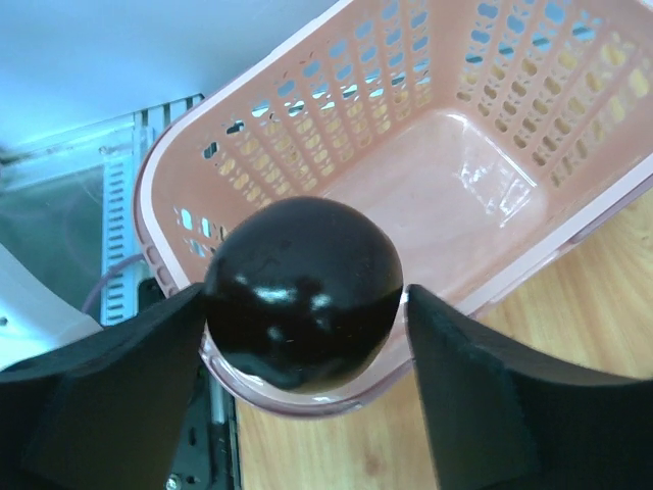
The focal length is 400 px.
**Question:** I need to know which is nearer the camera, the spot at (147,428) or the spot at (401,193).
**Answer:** spot at (147,428)

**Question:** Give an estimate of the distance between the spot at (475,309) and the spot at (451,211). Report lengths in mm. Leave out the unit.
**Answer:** 189

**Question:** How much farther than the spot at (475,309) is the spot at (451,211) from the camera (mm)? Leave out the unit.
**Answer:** 174

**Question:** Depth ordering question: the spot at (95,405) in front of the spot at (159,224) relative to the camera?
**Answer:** yep

